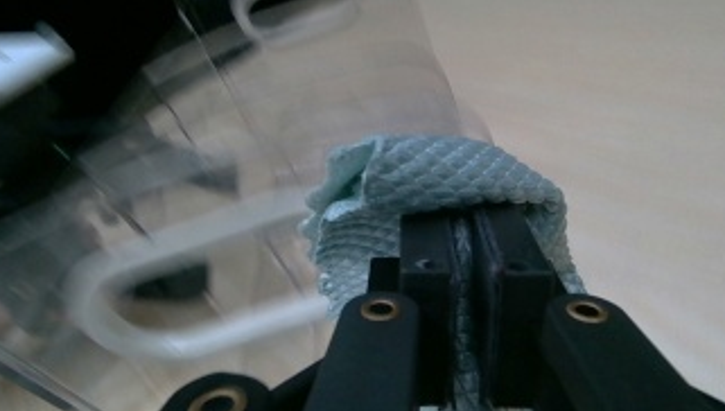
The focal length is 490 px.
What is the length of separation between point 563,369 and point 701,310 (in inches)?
7.34

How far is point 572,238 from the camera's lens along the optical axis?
25.3cm

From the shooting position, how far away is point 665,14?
0.391 meters

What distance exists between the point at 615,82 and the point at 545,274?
332mm

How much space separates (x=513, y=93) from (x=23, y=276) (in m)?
0.329

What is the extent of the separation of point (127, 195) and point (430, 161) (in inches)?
9.28

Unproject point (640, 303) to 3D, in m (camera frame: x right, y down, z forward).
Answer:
(0.126, 0.045, 0.213)

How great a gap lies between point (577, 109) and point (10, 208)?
0.333 metres

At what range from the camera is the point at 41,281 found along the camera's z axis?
223 millimetres

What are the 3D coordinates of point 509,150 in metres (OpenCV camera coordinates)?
(0.100, -0.038, 0.326)

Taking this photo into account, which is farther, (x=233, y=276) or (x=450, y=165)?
(x=233, y=276)

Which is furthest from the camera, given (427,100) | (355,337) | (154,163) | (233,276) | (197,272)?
(427,100)

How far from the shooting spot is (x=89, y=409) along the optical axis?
0.921ft

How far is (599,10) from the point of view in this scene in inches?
17.19

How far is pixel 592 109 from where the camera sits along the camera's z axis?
1.080ft

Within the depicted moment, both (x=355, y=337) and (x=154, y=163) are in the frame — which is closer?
(x=355, y=337)

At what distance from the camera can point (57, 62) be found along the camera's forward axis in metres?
0.227

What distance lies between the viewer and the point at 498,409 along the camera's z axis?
8.4 cm

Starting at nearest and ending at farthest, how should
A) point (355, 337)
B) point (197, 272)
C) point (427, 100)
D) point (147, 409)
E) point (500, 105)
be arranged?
point (355, 337)
point (197, 272)
point (147, 409)
point (500, 105)
point (427, 100)

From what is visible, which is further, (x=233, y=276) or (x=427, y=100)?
(x=427, y=100)

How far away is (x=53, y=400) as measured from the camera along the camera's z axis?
29.6cm

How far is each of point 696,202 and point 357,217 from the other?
8.93 inches

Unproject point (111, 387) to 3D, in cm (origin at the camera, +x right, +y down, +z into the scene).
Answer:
(-14.0, 10.2, 28.8)
